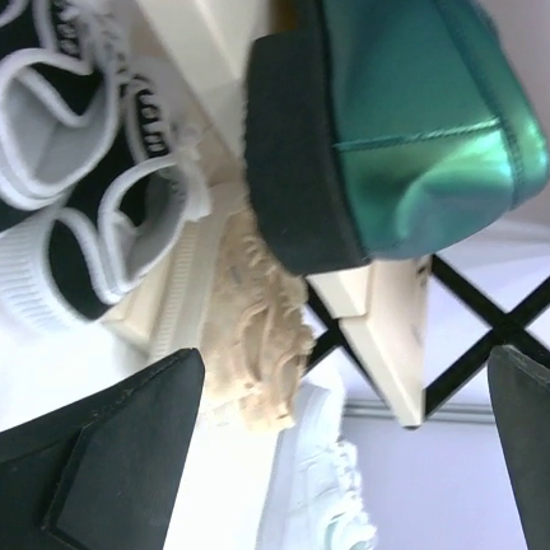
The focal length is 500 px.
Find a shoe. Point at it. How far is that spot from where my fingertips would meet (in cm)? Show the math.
Where the fingertips would meet: pixel (342, 359), depth ≈ 14.9 cm
Shoe: pixel (396, 129), depth ≈ 16.7 cm
Forward = object depth − fingertip depth = 16.7 − 14.9 = 1.8 cm
Right of the fingertips ≈ 1.8 cm
Down from the fingertips ≈ -7.5 cm
Distance = √(forward² + right² + down²) = √(1.8² + 1.8² + (-7.5)²) = 7.9 cm
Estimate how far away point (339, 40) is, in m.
0.18
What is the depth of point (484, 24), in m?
0.17
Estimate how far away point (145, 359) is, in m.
0.46
